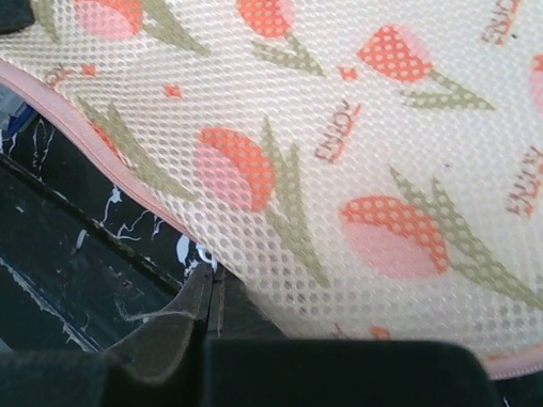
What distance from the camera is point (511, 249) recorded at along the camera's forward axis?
11.9 cm

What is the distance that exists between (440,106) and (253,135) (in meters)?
0.054

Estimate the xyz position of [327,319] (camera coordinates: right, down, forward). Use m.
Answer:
(0.014, 0.030, 0.121)

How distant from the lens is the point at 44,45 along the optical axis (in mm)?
160

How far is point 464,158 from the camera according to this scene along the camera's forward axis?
0.421 ft

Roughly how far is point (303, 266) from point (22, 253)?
0.287 m

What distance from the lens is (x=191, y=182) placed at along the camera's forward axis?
138 millimetres

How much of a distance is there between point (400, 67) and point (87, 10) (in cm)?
10.8

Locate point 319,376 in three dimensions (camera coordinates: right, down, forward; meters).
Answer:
(0.003, 0.012, 0.032)

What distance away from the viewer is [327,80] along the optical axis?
14.4cm

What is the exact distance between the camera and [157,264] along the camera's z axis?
10.51 inches

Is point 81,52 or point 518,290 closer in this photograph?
point 518,290

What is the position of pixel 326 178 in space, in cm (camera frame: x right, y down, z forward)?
(1.5, -0.7, 13.3)

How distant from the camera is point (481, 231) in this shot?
4.78 inches

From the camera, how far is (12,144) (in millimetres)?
346

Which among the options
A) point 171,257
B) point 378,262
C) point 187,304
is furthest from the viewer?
point 171,257

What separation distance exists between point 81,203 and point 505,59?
0.258m

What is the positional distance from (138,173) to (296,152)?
0.159 ft

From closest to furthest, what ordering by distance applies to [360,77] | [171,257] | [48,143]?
[360,77] < [171,257] < [48,143]

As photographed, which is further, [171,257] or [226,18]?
[171,257]

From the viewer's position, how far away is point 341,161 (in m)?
0.134

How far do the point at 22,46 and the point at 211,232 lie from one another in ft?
0.327

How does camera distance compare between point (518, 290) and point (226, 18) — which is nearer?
point (518, 290)
